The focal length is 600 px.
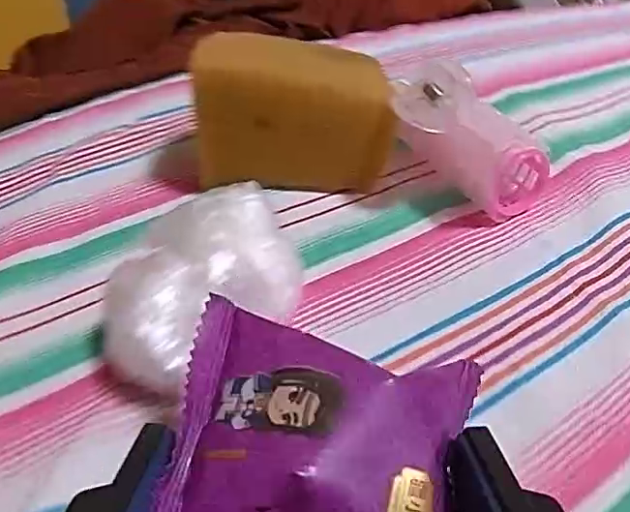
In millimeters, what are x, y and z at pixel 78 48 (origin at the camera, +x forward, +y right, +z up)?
(408, -179, 159)

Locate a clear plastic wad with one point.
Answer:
(202, 287)

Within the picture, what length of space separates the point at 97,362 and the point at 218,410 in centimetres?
8.4

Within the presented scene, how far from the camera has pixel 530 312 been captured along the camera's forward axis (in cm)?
19.1

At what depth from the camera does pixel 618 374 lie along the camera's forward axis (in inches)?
6.65

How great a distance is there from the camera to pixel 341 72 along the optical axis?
226 millimetres

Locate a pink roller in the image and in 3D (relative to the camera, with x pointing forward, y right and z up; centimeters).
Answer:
(478,147), at (20.9, 6.0, 4.0)

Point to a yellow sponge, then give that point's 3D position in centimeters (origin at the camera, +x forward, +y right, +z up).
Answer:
[289,113], at (21.7, -0.9, 5.3)

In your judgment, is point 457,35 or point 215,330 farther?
point 457,35

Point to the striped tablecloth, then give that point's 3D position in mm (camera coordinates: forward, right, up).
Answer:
(609,147), at (276, 151, 57)

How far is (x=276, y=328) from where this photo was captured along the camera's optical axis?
11.5cm

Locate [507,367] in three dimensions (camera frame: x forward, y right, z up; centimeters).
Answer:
(17.3, 5.9, -3.4)

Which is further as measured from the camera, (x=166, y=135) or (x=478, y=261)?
(x=166, y=135)

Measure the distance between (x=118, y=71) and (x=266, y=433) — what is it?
0.991 feet

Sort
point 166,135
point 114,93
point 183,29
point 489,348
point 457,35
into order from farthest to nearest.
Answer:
point 183,29
point 457,35
point 114,93
point 166,135
point 489,348

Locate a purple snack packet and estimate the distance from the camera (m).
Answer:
(314, 457), 0.093 m

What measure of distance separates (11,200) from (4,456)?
0.132 metres

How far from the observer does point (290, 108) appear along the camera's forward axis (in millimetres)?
216

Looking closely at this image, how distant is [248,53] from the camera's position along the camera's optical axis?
221 millimetres

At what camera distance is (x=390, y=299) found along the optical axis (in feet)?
0.637

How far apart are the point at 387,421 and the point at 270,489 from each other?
0.024 meters

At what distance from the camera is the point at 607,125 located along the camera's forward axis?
0.961 ft
